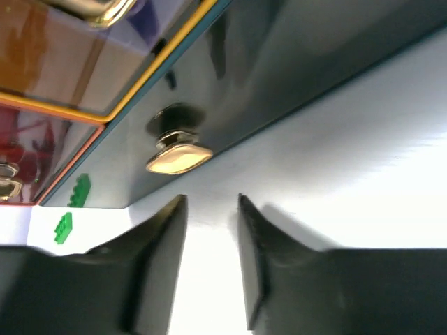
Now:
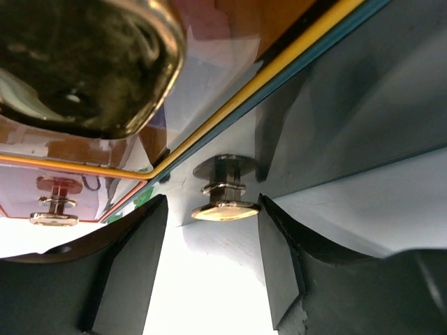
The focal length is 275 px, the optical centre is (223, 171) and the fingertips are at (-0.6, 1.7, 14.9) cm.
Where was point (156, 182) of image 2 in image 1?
[112, 129]
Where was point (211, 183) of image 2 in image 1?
[164, 133]
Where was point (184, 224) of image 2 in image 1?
[131, 203]
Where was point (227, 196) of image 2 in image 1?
[181, 139]
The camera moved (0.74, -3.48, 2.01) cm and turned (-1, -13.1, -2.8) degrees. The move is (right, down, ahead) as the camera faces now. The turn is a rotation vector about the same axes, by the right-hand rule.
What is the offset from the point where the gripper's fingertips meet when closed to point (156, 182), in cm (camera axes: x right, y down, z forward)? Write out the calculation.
Same point in image 1: (112, 129)
Lens distortion: small
With the camera's turn undone = (112, 129) rotated by (1, 13.1, 2.8) degrees = (182, 123)
Parallax in y = 123 - 182 = -59 px
Pixels from centre = 123 - 171 = -48 px
Depth = (focal length × move down - pixels from centre × move ahead) / parallax = (275 × (-3.48) - (-48) × 2.01) / (-59) = (-957 - (-96.48)) / (-59) = -860.52 / (-59) = 14.6 cm
Right of the camera = (x - centre x) × depth / focal length = (156 - 223) × 14.6 / 275 = -3.6 cm
Down from the camera = (y - centre y) × depth / focal length = (182 - 171) × 14.6 / 275 = 0.6 cm
From the fingertips = (right, down, depth) - fingertips = (-3.6, 0.6, 14.6) - (-0.6, 1.7, 14.9) = (-3.0, -1.1, -0.3) cm
Between the fingers? maybe
